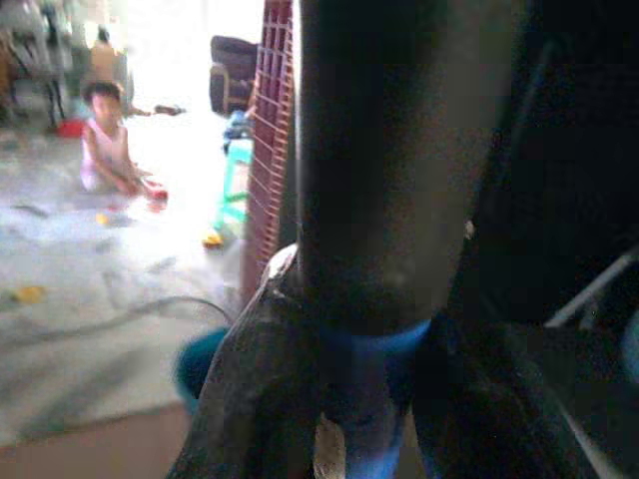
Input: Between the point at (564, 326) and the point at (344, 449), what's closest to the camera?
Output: the point at (344, 449)
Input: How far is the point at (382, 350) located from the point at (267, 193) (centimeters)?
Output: 89.7 centimeters
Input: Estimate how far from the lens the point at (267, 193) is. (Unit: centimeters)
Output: 94.7 centimeters
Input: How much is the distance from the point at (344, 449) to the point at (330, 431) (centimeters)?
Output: 0.6 centimeters
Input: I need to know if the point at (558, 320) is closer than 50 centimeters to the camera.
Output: no
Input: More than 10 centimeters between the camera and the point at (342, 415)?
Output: no
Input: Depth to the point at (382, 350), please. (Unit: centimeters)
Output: 6.8 centimeters
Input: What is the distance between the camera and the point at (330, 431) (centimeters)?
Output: 7.4 centimeters
